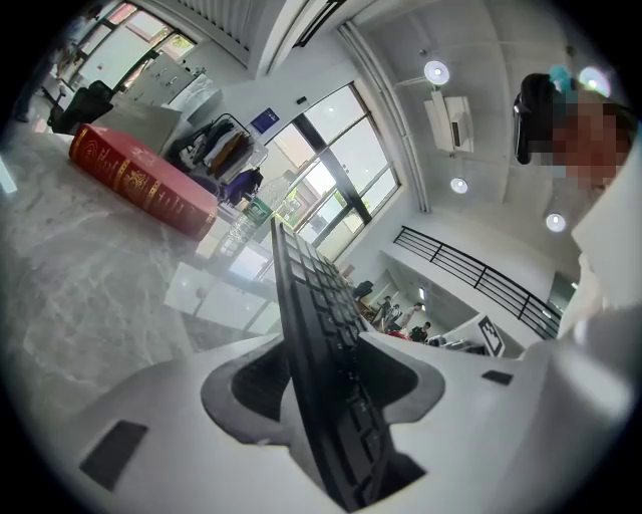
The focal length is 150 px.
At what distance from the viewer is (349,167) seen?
3647 mm

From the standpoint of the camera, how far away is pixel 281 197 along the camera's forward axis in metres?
0.380

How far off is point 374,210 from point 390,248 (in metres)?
1.448

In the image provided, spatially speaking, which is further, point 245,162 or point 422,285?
point 422,285

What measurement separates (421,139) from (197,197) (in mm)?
5726

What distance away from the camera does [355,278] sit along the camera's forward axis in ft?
17.046

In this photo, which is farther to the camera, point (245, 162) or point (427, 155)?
point (427, 155)

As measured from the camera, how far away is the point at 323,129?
2868 millimetres

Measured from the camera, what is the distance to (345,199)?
3.997 m

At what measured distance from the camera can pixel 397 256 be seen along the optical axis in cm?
477.6

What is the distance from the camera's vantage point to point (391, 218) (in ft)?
15.840

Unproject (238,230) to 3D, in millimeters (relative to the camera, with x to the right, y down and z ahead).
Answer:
(-214, -71, 351)

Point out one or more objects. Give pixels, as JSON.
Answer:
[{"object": "keyboard", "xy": [322, 362]}]

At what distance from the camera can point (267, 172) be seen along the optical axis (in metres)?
2.786

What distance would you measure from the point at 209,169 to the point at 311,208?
2378 mm

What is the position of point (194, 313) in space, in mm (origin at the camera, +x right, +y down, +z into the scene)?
(-122, 52, 113)

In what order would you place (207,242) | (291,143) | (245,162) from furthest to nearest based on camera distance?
(291,143), (245,162), (207,242)

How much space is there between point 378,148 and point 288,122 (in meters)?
2.871
